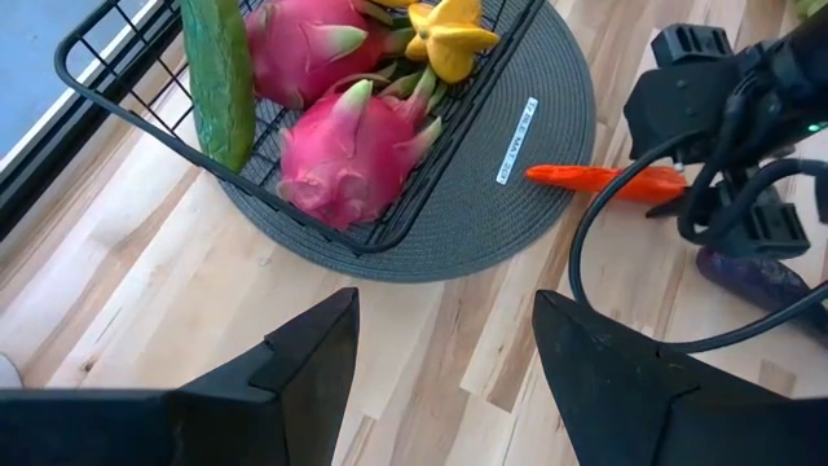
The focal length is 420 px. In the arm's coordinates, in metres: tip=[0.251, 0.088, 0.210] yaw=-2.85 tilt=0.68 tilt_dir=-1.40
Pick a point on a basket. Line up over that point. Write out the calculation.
Basket: pixel (133, 53)
Going straight down, the gripper lands at: (403, 355)
Gap right in the picture ≈ -0.239 m
Gap up in the picture ≈ 0.249 m
Picture right, in the arm's axes = (cos(yaw), sin(yaw)) = (cos(-2.85), sin(-2.85)) = (-0.958, -0.287)
Picture up, in the arm's axes = (-sin(yaw), cos(yaw)) = (0.287, -0.958)
Move = gap right × picture right + gap up × picture up = -0.239 × (-0.958, -0.287) + 0.249 × (0.287, -0.958) = (0.300, -0.170) m
Goal = tip + move = (0.251, 0.088) + (0.300, -0.170) = (0.551, -0.082) m
Distance to move = √(0.300² + (-0.170)²) = 0.345 m
Lined up to begin with (within 0.02 m)? 0.345 ≥ 0.02, so no
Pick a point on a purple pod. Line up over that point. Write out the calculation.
Purple pod: pixel (757, 278)
Going straight down, the gripper lands at: (403, 355)
Gap right in the picture ≈ 0.285 m
Gap up in the picture ≈ 0.059 m
Picture right, in the arm's axes = (cos(yaw), sin(yaw)) = (cos(-2.85), sin(-2.85)) = (-0.958, -0.287)
Picture up, in the arm's axes = (-sin(yaw), cos(yaw)) = (0.287, -0.958)
Move = gap right × picture right + gap up × picture up = 0.285 × (-0.958, -0.287) + 0.059 × (0.287, -0.958) = (-0.256, -0.138) m
Goal = tip + move = (0.251, 0.088) + (-0.256, -0.138) = (-0.005, -0.050) m
Distance to move = √((-0.256)² + (-0.138)²) = 0.291 m
Lined up to begin with (within 0.02 m)? 0.291 ≥ 0.02, so no
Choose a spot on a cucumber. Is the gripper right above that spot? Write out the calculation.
Cucumber: pixel (223, 108)
Going straight down, the gripper lands at: (403, 355)
Gap right in the picture ≈ -0.129 m
Gap up in the picture ≈ 0.156 m
Picture right, in the arm's axes = (cos(yaw), sin(yaw)) = (cos(-2.85), sin(-2.85)) = (-0.958, -0.287)
Picture up, in the arm's axes = (-sin(yaw), cos(yaw)) = (0.287, -0.958)
Move = gap right × picture right + gap up × picture up = -0.129 × (-0.958, -0.287) + 0.156 × (0.287, -0.958) = (0.168, -0.112) m
Goal = tip + move = (0.251, 0.088) + (0.168, -0.112) = (0.419, -0.024) m
Distance to move = √(0.168² + (-0.112)²) = 0.202 m
Lined up (within 0.02 m)? 0.202 ≥ 0.02, so no
